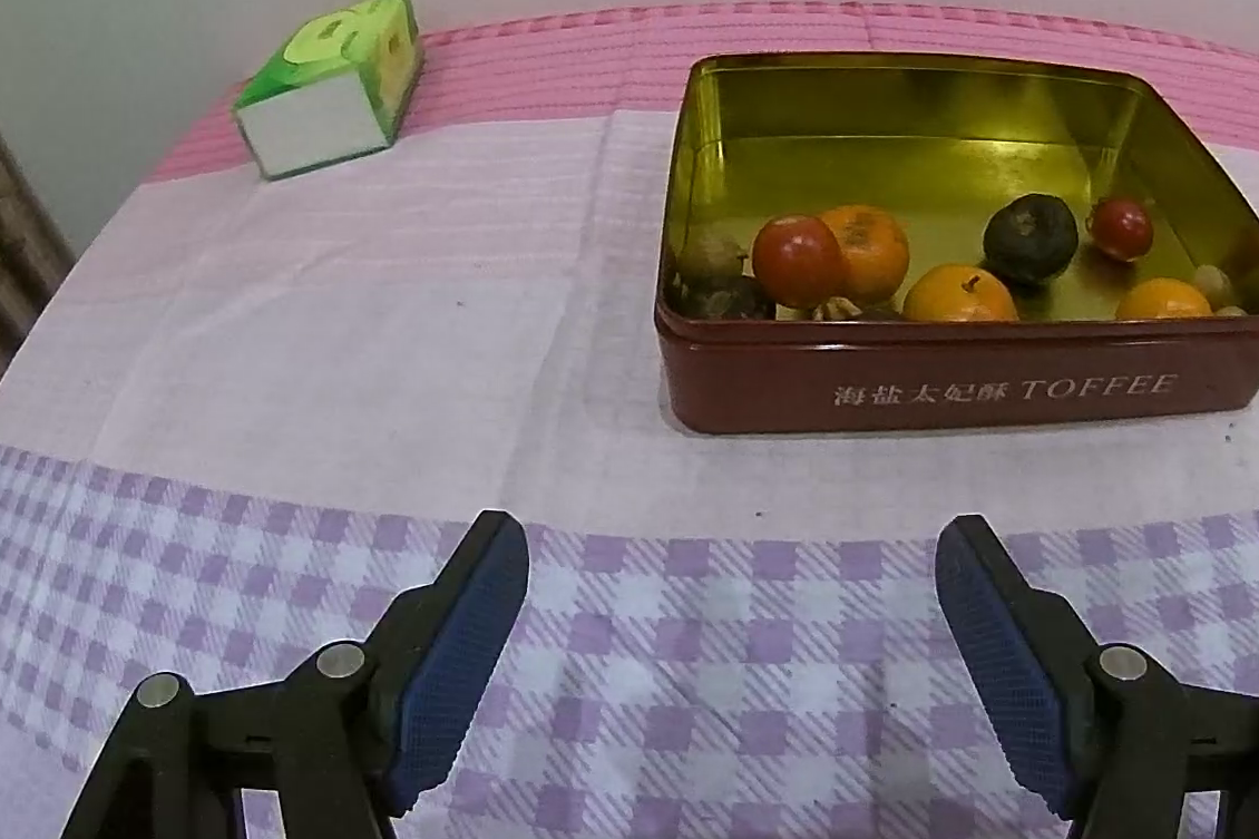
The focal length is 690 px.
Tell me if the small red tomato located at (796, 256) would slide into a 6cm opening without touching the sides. yes
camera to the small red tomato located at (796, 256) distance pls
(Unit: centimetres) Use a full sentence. In camera coordinates, the small red tomato located at (796, 256) has a depth of 21.3cm.
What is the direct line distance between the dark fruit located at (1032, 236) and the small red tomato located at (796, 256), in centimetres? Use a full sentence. The actual distance between the dark fruit located at (1032, 236) and the small red tomato located at (796, 256) is close to 10.2cm.
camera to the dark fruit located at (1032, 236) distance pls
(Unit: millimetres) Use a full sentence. The range from the camera to the dark fruit located at (1032, 236) is 245mm.
